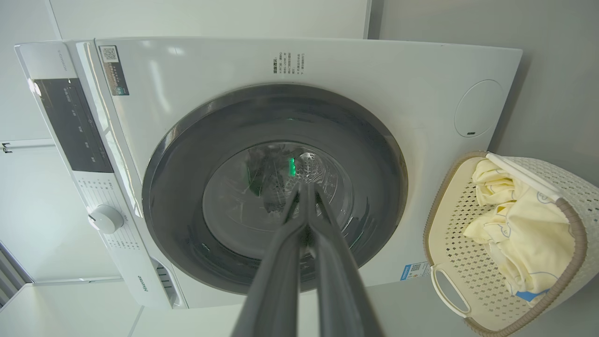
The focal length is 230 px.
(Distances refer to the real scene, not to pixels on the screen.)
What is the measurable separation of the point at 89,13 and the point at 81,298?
1292mm

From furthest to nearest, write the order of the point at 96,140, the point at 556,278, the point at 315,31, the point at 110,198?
the point at 315,31, the point at 110,198, the point at 96,140, the point at 556,278

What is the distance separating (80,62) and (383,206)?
49.9 centimetres

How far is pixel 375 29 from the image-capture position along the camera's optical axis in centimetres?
89.9

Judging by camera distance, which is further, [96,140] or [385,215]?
[385,215]

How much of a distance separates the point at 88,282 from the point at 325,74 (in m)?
1.597

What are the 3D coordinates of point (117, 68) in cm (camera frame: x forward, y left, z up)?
(29.1, 23.4, 12.8)

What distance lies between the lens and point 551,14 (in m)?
0.344

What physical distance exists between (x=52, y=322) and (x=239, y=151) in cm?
148.4

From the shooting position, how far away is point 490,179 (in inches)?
14.82

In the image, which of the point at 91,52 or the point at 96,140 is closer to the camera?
the point at 91,52

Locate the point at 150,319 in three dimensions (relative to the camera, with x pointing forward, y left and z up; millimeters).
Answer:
(1029, 675, -691)

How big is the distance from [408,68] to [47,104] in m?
0.518

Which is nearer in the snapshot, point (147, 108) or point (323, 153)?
point (147, 108)

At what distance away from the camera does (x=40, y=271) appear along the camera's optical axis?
111.1 centimetres

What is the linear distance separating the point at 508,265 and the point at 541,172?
0.157 meters

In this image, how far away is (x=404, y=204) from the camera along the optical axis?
430 millimetres

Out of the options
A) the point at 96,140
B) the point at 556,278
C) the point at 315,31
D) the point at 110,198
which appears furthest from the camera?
the point at 315,31

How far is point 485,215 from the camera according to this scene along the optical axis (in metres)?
0.444

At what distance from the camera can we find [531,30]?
1.239 ft

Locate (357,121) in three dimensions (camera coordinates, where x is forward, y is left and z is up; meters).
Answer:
(0.327, -0.083, 0.064)

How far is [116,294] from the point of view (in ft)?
3.724

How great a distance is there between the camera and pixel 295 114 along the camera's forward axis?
315 mm
